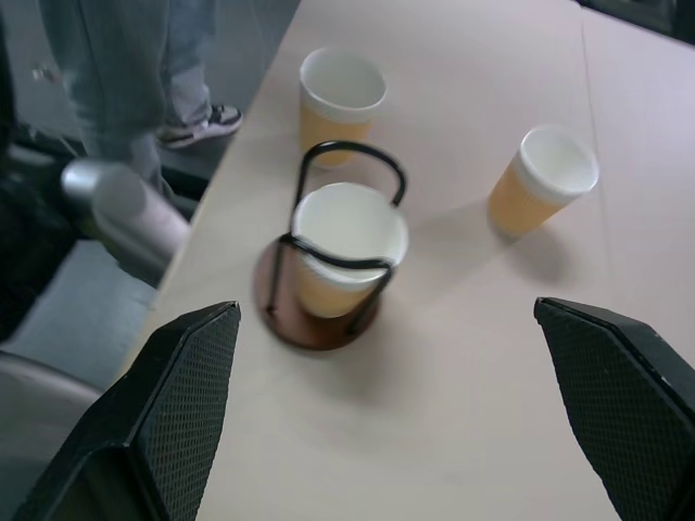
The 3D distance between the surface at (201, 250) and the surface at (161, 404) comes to 30 cm.
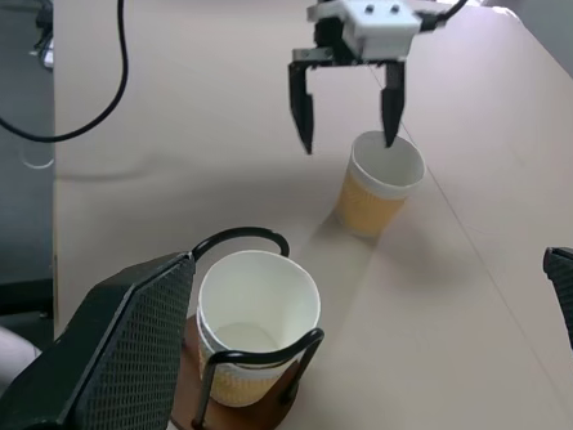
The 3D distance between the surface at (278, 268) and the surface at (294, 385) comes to 9 cm.
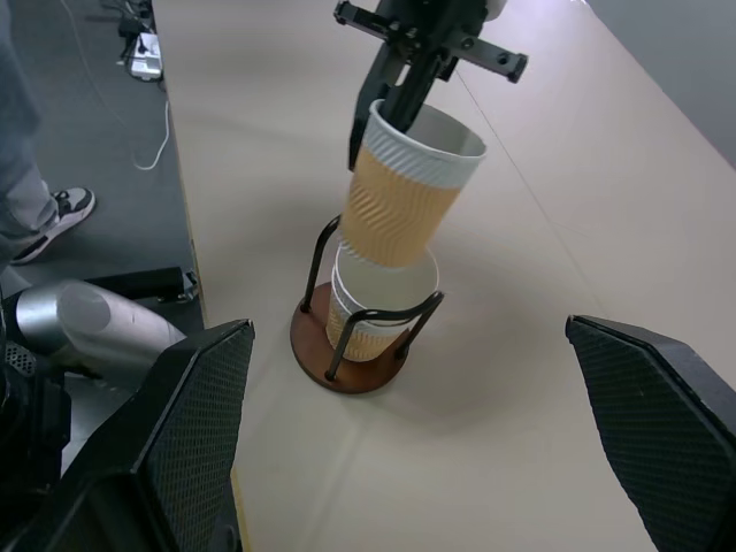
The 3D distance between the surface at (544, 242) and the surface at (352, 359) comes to 28 cm.
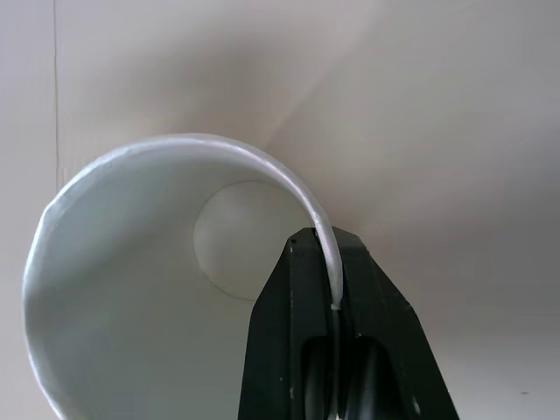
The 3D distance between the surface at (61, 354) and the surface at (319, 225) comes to 7 cm.
